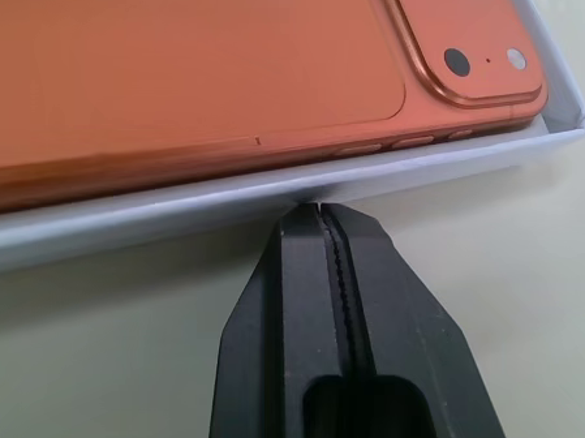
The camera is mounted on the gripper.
sensor-to-point [317, 262] distance - 7.2cm
deeper of point [81, 13] and point [373, 86] - point [373, 86]
range to point [534, 85] - 11.9cm
distance camera to point [269, 144] - 8.5cm
viewer distance to point [252, 335] - 6.5cm
